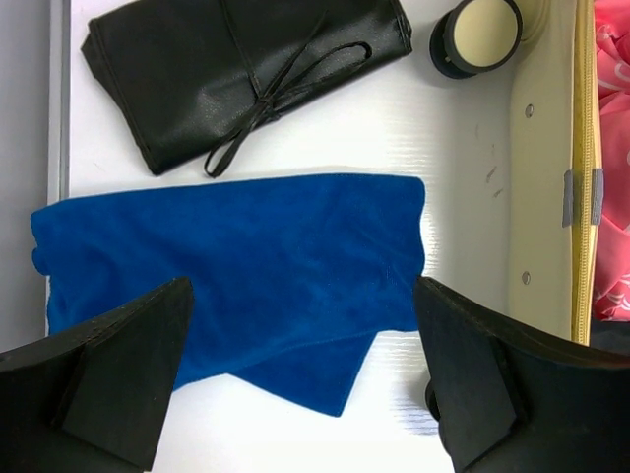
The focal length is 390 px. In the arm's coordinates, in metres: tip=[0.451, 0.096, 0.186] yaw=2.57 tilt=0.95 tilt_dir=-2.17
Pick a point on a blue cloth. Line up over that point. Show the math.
Blue cloth: at (302, 265)
Where the gripper would land: (303, 274)
Offset right in the image ≈ -0.001 m
Offset up in the image ≈ 0.008 m
Image right, in the arm's axes = (cos(yaw), sin(yaw)) = (cos(2.57), sin(2.57)) = (-0.841, 0.541)
Image up, in the arm's axes = (-sin(yaw), cos(yaw)) = (-0.541, -0.841)
Move = offset right × image right + offset up × image up = -0.001 × (-0.841, 0.541) + 0.008 × (-0.541, -0.841) = (-0.003, -0.007) m
New position = tip + move = (0.451, 0.096) + (-0.003, -0.007) = (0.448, 0.089) m
Length of the move = √((-0.003)² + (-0.007)²) = 0.008 m
Lined up before the move (within 0.02 m)? 0.008 < 0.02, so yes
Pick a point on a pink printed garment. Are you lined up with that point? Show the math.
Pink printed garment: at (611, 298)
Where the gripper would land: (303, 274)
Offset right in the image ≈ 0.211 m
Offset up in the image ≈ -0.016 m
Image right, in the arm's axes = (cos(yaw), sin(yaw)) = (cos(2.57), sin(2.57)) = (-0.841, 0.541)
Image up, in the arm's axes = (-sin(yaw), cos(yaw)) = (-0.541, -0.841)
Move = offset right × image right + offset up × image up = 0.211 × (-0.841, 0.541) + (-0.016) × (-0.541, -0.841) = (-0.169, 0.128) m
New position = tip + move = (0.451, 0.096) + (-0.169, 0.128) = (0.282, 0.224) m
Length of the move = √((-0.169)² + 0.128²) = 0.212 m
Lined up (within 0.02 m)? 0.212 ≥ 0.02, so no
